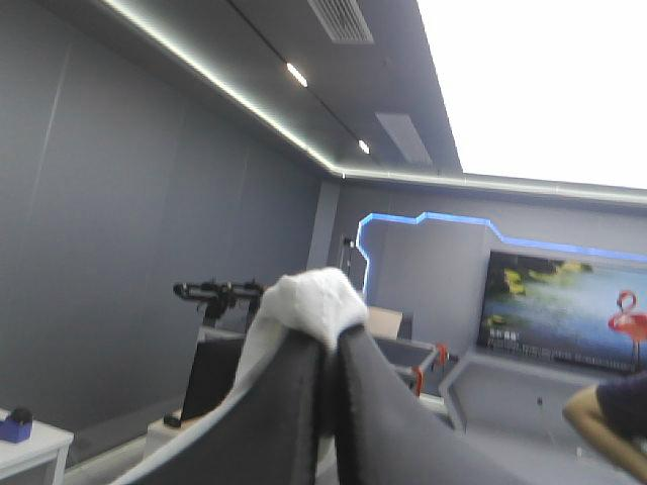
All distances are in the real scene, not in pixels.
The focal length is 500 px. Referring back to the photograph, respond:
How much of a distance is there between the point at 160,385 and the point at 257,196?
118.4cm

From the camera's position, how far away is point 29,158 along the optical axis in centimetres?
177.4

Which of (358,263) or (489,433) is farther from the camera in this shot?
(358,263)

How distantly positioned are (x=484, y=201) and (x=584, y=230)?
61.7 cm

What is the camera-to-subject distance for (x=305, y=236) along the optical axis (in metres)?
3.709

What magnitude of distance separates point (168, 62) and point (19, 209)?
79.5cm

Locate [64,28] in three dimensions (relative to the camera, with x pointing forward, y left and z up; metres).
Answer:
(1.801, 0.922, 0.681)

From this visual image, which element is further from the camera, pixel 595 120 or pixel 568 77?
pixel 595 120

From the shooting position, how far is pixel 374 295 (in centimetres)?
351.4

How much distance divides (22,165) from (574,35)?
1.862m

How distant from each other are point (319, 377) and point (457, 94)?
6.783 feet

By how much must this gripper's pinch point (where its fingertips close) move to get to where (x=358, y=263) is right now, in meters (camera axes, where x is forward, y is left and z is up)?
(3.512, -0.261, -0.290)

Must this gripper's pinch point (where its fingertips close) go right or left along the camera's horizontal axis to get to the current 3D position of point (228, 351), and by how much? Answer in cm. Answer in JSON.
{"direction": "left", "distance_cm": 35.1}

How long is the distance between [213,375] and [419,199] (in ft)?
7.049

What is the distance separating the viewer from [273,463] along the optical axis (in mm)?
63

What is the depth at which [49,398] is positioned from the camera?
2.015m

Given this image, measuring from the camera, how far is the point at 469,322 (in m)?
3.173

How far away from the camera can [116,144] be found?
2084 millimetres

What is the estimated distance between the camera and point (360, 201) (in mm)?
3758

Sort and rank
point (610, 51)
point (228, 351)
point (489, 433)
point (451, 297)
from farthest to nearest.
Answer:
point (451, 297) → point (489, 433) → point (228, 351) → point (610, 51)

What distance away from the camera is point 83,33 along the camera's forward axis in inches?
74.17

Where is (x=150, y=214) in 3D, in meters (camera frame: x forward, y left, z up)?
(2.311, 0.795, 0.020)

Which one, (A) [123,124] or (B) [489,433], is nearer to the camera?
(A) [123,124]

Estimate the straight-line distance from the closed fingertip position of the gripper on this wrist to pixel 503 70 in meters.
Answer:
1.872

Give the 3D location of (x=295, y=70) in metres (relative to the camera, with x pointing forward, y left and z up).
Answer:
(2.260, 0.121, 0.673)

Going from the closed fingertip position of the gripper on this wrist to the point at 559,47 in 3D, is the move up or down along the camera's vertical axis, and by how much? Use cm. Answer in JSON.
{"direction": "up", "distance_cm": 58.0}

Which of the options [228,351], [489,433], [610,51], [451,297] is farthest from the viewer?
[451,297]
